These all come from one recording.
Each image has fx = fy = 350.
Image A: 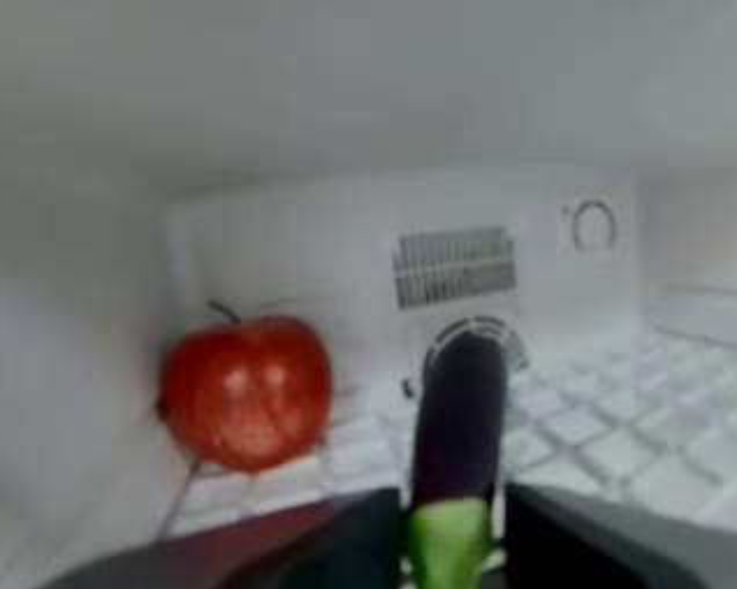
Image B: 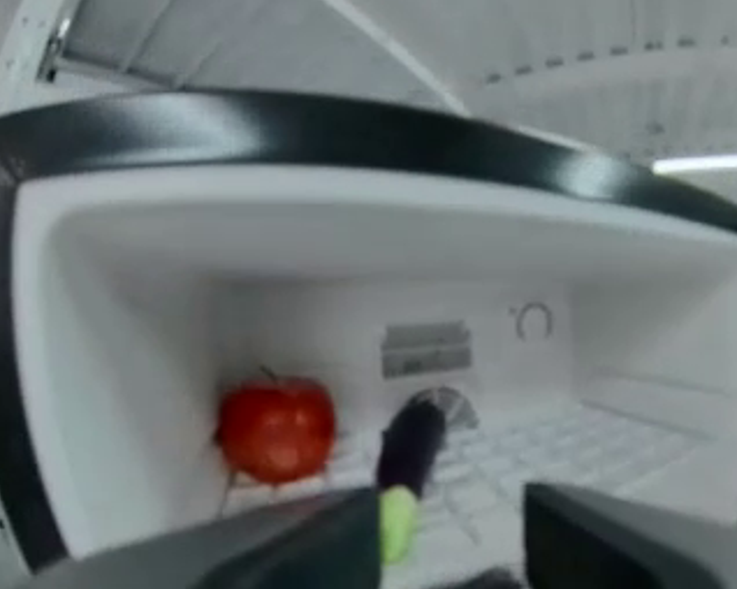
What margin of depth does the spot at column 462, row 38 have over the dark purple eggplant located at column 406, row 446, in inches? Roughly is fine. 68 inches
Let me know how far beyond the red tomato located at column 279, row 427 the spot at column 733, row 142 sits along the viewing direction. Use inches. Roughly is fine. 80 inches
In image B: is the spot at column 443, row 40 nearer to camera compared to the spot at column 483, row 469 nope
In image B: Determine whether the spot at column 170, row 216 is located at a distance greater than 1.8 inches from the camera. yep
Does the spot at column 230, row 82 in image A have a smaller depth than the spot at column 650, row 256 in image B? yep
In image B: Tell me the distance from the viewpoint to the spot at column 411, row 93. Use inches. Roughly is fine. 40 inches
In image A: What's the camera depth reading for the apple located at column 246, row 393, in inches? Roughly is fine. 6 inches
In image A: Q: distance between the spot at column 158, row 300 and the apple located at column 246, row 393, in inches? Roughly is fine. 3 inches
